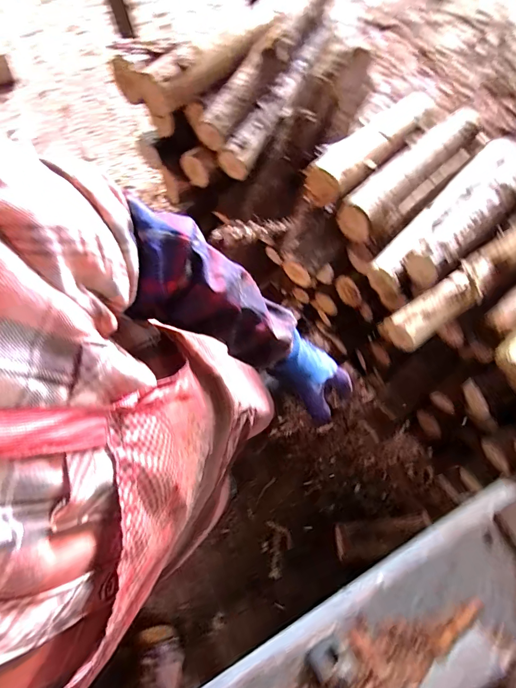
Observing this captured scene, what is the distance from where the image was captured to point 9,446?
0.521 ft

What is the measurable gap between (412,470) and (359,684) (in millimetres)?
986

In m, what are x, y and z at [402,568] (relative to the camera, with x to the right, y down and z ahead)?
(0.169, 0.262, 0.437)

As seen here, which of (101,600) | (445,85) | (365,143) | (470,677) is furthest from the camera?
(445,85)

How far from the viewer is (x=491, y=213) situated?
0.77m

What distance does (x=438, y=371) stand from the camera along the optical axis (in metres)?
0.95

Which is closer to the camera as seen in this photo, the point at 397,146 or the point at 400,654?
the point at 400,654

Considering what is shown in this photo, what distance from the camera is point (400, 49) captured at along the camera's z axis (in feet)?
5.79

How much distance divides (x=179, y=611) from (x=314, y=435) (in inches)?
28.56

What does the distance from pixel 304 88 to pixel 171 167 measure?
1.431 feet

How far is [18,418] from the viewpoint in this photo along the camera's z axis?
16.3cm

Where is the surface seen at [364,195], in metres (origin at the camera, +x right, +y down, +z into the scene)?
(0.225, -0.313, 0.790)

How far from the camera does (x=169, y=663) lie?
1.12m

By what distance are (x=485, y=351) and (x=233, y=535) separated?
98.7 centimetres

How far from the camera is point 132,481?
223 mm

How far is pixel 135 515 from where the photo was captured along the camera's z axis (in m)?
0.22

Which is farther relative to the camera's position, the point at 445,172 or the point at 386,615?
the point at 445,172

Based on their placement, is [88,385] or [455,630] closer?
[88,385]

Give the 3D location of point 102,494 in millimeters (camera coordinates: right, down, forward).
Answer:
(-86, 83, 207)

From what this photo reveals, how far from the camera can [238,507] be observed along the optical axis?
1308 mm

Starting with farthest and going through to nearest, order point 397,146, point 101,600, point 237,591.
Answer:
point 237,591, point 397,146, point 101,600

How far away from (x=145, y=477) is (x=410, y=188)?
33.96 inches

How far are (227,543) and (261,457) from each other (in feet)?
1.01
